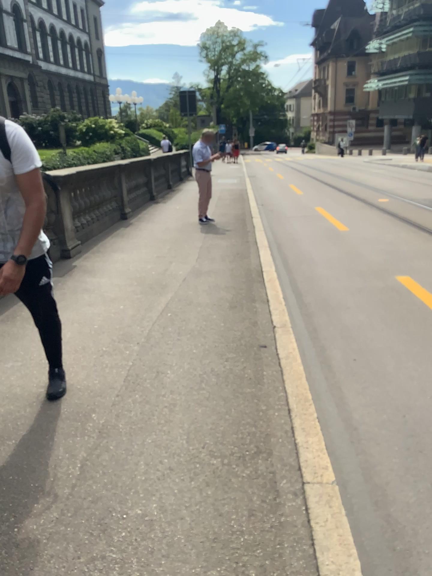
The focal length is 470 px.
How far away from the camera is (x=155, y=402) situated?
2682 mm

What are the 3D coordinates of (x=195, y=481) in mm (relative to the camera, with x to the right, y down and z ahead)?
(-84, 868, 2059)

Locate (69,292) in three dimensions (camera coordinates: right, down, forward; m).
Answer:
(-1.41, 0.10, 4.59)

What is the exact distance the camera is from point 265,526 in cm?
182

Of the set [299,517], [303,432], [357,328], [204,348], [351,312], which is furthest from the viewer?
[351,312]

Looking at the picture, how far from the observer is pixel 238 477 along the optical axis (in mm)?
2084

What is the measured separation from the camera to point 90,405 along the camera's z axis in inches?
104

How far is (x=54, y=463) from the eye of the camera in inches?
85.8

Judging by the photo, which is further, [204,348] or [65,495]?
[204,348]

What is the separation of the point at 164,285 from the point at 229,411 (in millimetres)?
2334

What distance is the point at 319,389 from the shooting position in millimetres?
2990

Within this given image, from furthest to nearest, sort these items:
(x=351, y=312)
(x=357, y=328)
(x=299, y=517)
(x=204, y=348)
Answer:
1. (x=351, y=312)
2. (x=357, y=328)
3. (x=204, y=348)
4. (x=299, y=517)

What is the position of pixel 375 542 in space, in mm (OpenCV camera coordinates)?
(630, 1021, 1858)

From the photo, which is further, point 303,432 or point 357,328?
point 357,328

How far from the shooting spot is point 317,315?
13.9ft

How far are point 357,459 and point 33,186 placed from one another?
207 cm

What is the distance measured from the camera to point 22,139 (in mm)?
2199

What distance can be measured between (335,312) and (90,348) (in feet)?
7.07

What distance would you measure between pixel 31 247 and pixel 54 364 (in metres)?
0.76

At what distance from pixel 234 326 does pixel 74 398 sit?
144cm

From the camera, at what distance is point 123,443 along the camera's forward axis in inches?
91.5

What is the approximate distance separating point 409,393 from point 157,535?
1806mm

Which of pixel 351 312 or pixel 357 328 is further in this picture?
pixel 351 312
